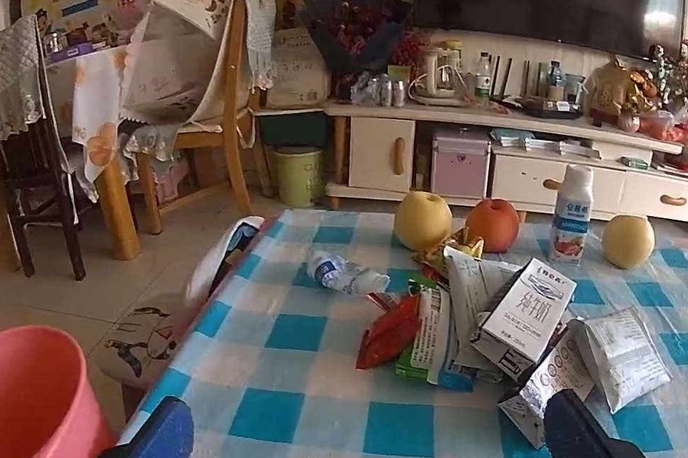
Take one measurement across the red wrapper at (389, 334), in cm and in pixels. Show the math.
True size: about 8.4 cm
Edge pixels: (356, 369), (419, 305)
Size in the image = sqrt((419 - 356)^2 + (369 - 305)^2) = 90 px
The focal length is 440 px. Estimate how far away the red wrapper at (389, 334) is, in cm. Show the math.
Distance from the camera = focal length * true size / size in the image = 440 * 8.4 / 90 = 41.1 cm
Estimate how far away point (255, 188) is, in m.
2.01
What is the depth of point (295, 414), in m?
0.35
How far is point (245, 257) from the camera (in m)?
0.57
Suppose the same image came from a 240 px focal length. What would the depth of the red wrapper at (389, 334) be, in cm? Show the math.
Distance from the camera = focal length * true size / size in the image = 240 * 8.4 / 90 = 22.4 cm
